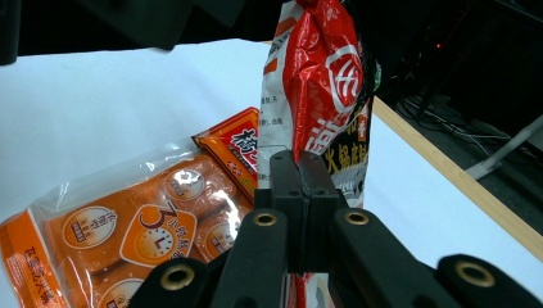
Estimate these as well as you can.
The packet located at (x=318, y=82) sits 103 millimetres from the camera.
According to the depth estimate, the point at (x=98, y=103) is 327 millimetres from the camera.
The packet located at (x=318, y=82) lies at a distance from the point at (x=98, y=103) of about 318 millimetres.
